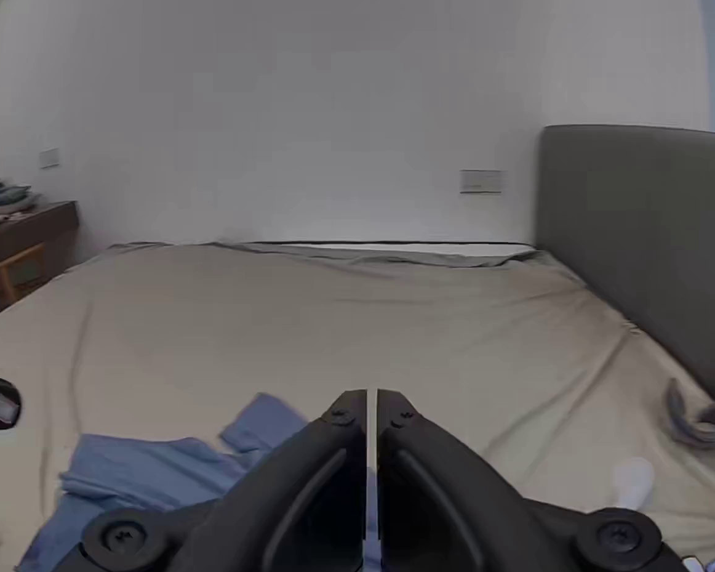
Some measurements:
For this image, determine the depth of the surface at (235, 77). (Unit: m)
1.192 m.
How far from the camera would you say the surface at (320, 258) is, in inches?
50.6 in.
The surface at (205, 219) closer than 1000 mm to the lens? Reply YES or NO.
NO.
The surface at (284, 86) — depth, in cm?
120.7 cm.
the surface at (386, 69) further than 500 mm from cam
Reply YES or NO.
YES.
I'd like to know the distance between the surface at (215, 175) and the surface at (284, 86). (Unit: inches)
18.7 in.
